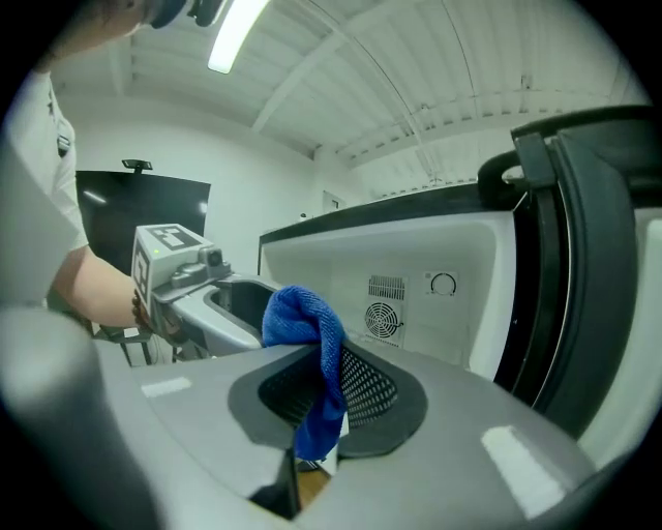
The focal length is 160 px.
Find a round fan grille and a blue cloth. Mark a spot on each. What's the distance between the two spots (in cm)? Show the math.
Round fan grille: pixel (383, 323), depth ≈ 32.7 cm
Blue cloth: pixel (297, 317), depth ≈ 9.5 cm
Difference in the image plane ≈ 16.8 cm
Depth difference = 32.7 - 9.5 = 23.2 cm
Distance = √(difference in the image plane² + depth difference²) = √(16.8² + 23.2²) = 28.6 cm
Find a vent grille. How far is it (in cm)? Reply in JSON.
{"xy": [389, 288], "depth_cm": 33.7}
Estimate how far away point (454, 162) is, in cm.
191.1
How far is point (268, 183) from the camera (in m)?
1.69
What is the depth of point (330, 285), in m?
0.46
